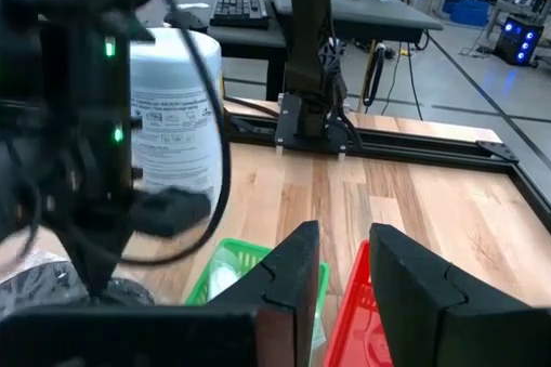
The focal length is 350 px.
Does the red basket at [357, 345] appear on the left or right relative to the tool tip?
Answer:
right
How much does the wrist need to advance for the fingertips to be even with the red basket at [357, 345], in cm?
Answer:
16.7
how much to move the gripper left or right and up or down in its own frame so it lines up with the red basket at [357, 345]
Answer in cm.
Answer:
right by 3.5, then down by 22.4
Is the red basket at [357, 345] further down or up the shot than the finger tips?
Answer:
down
